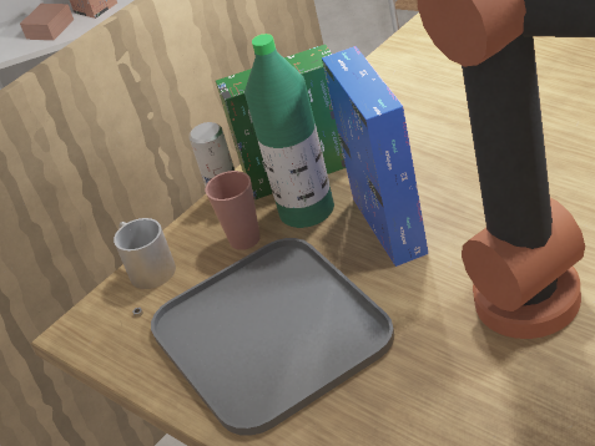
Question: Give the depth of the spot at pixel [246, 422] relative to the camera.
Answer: ~1.37 metres

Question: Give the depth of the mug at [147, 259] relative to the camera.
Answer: ~1.58 metres

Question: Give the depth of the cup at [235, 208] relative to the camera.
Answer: ~1.57 metres

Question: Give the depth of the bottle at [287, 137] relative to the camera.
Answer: ~1.54 metres

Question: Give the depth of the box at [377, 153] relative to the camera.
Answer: ~1.41 metres

